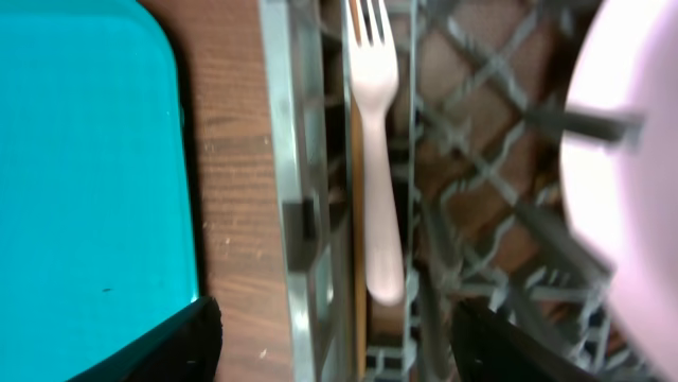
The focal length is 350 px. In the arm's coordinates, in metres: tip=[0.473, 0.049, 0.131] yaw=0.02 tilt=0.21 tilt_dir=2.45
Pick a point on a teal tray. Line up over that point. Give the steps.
Teal tray: pixel (100, 277)
Where the gripper would land: (364, 202)
Error right in the image ≈ -0.222 m
Error up in the image ≈ -0.092 m
Image right, in the arm's axes = (cos(yaw), sin(yaw)) = (cos(0.02), sin(0.02)) = (1.000, 0.020)
Image up, in the arm's axes = (-sin(yaw), cos(yaw)) = (-0.020, 1.000)
Move = error right * image right + error up * image up = -0.222 * (1.000, 0.020) + (-0.092) * (-0.020, 1.000) = (-0.220, -0.096) m
Target = tip + move = (0.473, 0.049) + (-0.220, -0.096) = (0.253, -0.047) m
Distance to move = sqrt((-0.220)^2 + (-0.096)^2) = 0.240 m
Lined up to begin with (within 0.02 m)? 0.240 >= 0.02, so no
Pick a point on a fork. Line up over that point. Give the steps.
Fork: pixel (373, 62)
Where the gripper would land: (364, 202)
Error right in the image ≈ 0.002 m
Error up in the image ≈ 0.072 m
Image right, in the arm's axes = (cos(yaw), sin(yaw)) = (cos(0.02), sin(0.02)) = (1.000, 0.020)
Image up, in the arm's axes = (-sin(yaw), cos(yaw)) = (-0.020, 1.000)
Move = error right * image right + error up * image up = 0.002 * (1.000, 0.020) + 0.072 * (-0.020, 1.000) = (0.001, 0.072) m
Target = tip + move = (0.473, 0.049) + (0.001, 0.072) = (0.474, 0.121) m
Distance to move = sqrt(0.001^2 + 0.072^2) = 0.072 m
Lined up to begin with (within 0.02 m)? 0.072 >= 0.02, so no
